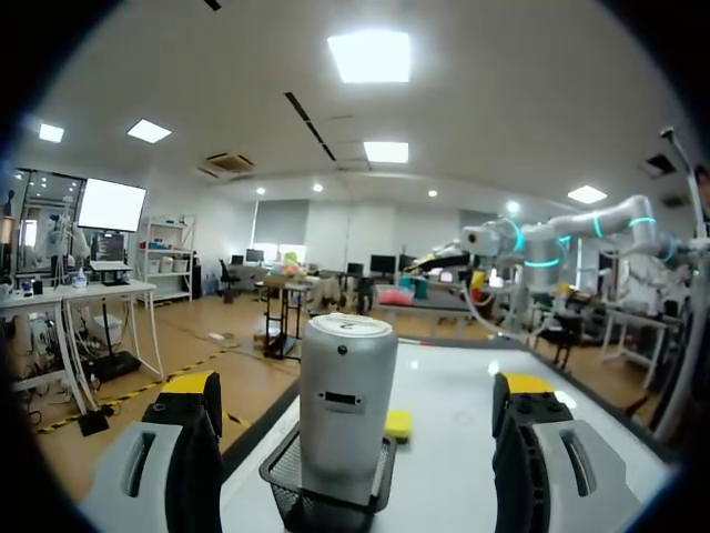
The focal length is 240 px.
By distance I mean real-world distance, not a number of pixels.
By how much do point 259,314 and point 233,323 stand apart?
689 millimetres

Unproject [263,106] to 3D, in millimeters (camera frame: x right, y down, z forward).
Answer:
(-1045, -1816, 1890)

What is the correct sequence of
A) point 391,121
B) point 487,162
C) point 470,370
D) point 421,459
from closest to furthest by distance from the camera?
1. point 421,459
2. point 470,370
3. point 391,121
4. point 487,162

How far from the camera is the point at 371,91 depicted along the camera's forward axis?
5.698 ft

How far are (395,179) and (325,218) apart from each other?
1929 mm

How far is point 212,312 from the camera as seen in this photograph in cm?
330.7

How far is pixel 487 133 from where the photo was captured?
6.881 ft

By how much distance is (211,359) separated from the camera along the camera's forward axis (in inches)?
71.29

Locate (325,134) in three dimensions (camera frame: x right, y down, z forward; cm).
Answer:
(-45.3, -181.2, 264.2)

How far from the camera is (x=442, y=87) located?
1518 millimetres

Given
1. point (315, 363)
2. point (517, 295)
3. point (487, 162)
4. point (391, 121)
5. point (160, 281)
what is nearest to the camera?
point (315, 363)

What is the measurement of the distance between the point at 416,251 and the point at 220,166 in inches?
170.46

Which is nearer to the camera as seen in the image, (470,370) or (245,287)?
(470,370)

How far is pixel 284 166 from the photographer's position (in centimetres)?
369.5

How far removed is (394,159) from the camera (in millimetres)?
3247

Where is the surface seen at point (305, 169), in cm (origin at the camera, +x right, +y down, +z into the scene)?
(-99.8, -191.6, 389.4)

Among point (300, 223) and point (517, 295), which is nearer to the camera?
point (517, 295)

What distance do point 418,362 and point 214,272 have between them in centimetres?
554.3

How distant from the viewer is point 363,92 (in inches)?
69.48

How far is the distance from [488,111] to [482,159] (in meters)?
1.138

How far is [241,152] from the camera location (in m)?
2.996

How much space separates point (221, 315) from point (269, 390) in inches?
89.25

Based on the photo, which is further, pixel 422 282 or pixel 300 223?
pixel 300 223
